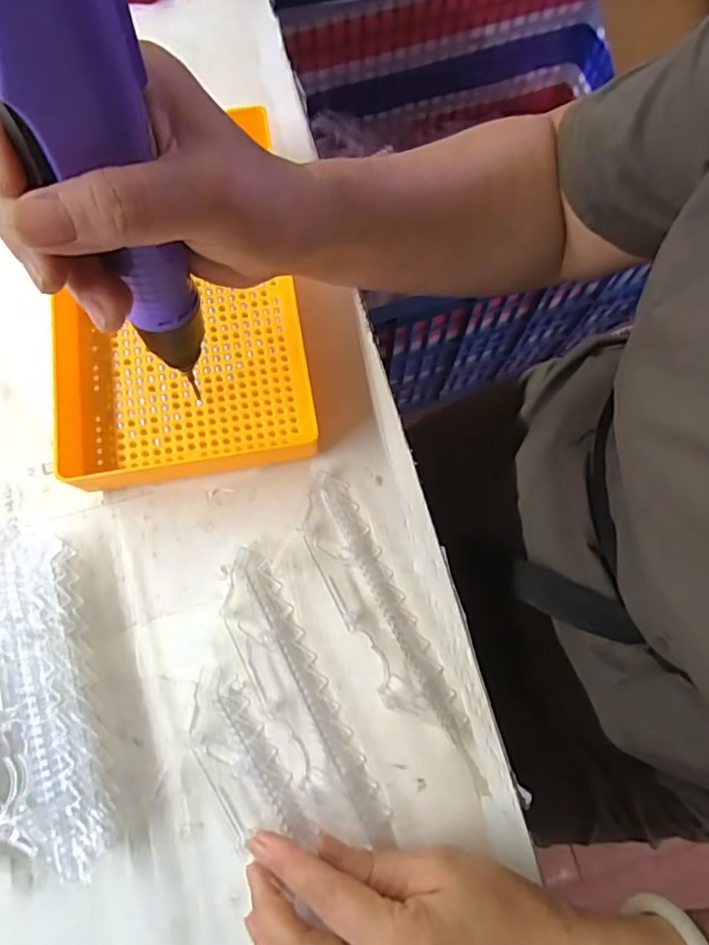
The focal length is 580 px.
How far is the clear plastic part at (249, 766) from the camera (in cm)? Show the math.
Edge pixels: (216, 665), (285, 832)
True size ≈ 9.7 cm
Size in the image = √((285 − 216)² + (832 − 665)²) = 181 px
Depth = focal length × true size ÷ size in the image = 580 × 9.7 ÷ 181 = 31.1 cm
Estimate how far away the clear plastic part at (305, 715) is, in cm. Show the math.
Edge pixels: (238, 554), (378, 843)
True size ≈ 17.8 cm
Size in the image = √((378 − 238)² + (843 − 554)²) = 321 px
Depth = focal length × true size ÷ size in the image = 580 × 17.8 ÷ 321 = 32.2 cm
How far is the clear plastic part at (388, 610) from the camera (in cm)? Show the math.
Edge pixels: (319, 473), (459, 746)
True size ≈ 17.6 cm
Size in the image = √((459 − 319)² + (746 − 473)²) = 307 px
Depth = focal length × true size ÷ size in the image = 580 × 17.6 ÷ 307 = 33.3 cm
